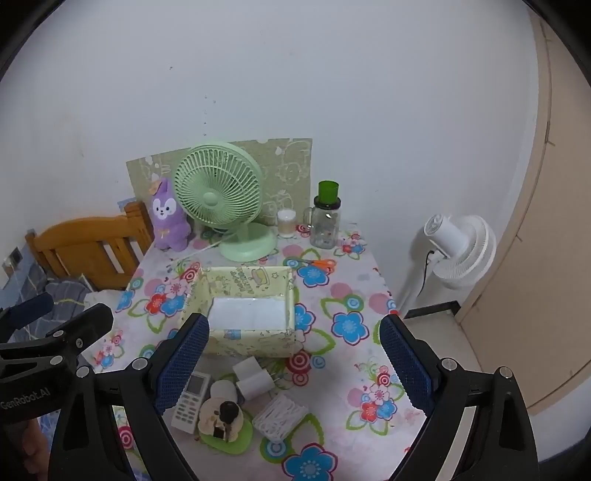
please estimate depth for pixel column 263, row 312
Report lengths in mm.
Around 474 millimeters.
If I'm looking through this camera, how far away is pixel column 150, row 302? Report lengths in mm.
Around 490 millimeters.
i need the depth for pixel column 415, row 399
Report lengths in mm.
Around 67 millimeters.
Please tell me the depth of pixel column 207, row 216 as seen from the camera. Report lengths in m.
Around 0.485 meters.
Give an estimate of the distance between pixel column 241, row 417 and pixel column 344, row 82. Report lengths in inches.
Around 30.9 inches.
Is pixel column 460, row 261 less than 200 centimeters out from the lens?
Yes.
